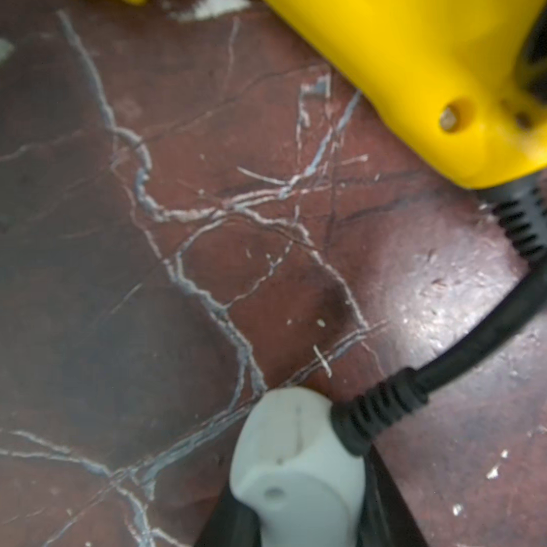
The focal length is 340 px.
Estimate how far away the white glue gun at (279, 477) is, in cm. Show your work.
Actual span ~ 2.8 cm
Endpoints: (229, 477), (366, 477)
Span in the image = 366 - 229 = 137 px
Distance from the camera = focal length * actual span / span in the image = 340 * 2.8 / 137 = 6.9 cm
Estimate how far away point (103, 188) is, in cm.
8.0
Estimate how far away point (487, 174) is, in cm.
5.7
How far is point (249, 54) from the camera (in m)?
0.073
